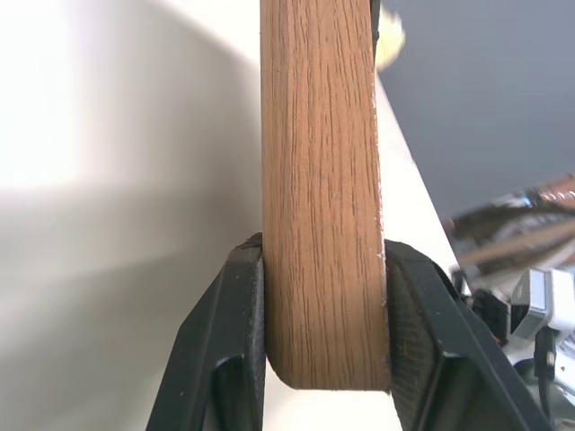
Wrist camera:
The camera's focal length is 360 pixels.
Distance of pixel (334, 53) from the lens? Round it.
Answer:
Maybe 9 centimetres.
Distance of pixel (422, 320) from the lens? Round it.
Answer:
Maybe 6 centimetres.
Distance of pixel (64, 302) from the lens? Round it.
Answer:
Maybe 10 centimetres.
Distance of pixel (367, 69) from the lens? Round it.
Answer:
Maybe 8 centimetres.
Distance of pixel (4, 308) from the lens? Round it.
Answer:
Maybe 9 centimetres.
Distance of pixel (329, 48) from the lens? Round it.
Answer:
Maybe 9 centimetres.
